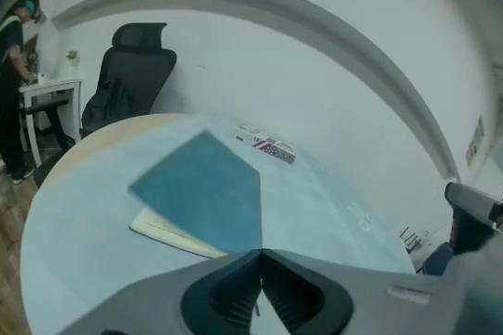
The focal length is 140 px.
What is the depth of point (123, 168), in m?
0.185
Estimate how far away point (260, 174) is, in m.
0.348
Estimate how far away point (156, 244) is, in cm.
12.8
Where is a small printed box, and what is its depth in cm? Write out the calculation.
Location: (255, 137)
Opposite edges: (236, 129), (295, 156)
Span in the image = √((295 - 236)² + (156 - 129)²) = 65 px
True span ≈ 23.7 cm
Depth = focal length × true span / span in the image = 140 × 23.7 / 65 = 51.0 cm
